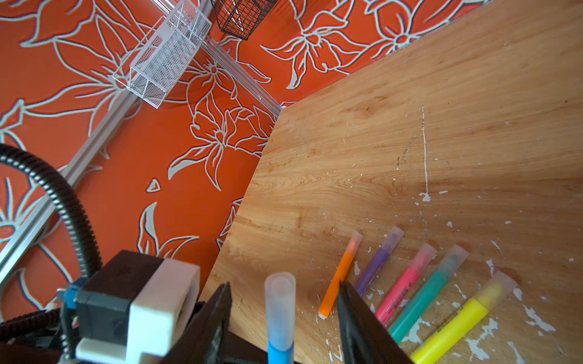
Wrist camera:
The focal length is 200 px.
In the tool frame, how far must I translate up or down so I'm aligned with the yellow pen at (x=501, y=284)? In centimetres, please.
The up/down offset of the yellow pen at (x=501, y=284) from the tool axis, in gripper coordinates, is 8.6 cm down.

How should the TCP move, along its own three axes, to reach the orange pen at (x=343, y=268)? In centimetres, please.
It's 9.5 cm to the right, 17.8 cm down and 16.2 cm forward in the gripper's frame.

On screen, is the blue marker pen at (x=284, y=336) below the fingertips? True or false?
True.

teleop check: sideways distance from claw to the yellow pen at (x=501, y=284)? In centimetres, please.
It's 20.7 cm to the right.

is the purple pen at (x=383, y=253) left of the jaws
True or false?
false

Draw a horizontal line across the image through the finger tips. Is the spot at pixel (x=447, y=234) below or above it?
In the image, the spot at pixel (x=447, y=234) is above the finger tips.

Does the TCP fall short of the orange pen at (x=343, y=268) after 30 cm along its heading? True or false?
false

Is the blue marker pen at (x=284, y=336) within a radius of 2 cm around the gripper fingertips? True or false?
false

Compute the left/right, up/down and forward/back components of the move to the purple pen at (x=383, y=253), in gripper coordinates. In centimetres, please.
Using the gripper's own axes, the move from the fingertips to the purple pen at (x=383, y=253) is 14.1 cm to the right, 13.2 cm down and 14.7 cm forward.

